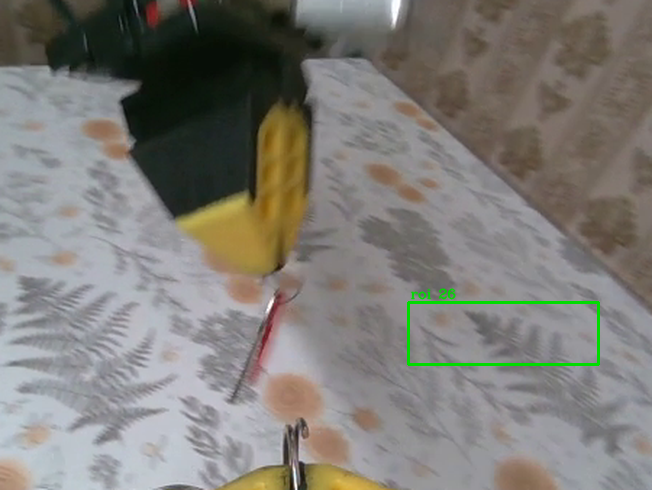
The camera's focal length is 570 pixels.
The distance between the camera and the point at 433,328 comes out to 0.484 m.
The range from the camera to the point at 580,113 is 0.656 m.
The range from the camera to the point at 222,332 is 0.422 m.
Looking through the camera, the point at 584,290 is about 0.579 m away.
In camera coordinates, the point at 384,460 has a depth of 0.376 m.
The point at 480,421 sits 0.421 m from the camera.
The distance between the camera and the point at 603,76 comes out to 0.629 m.
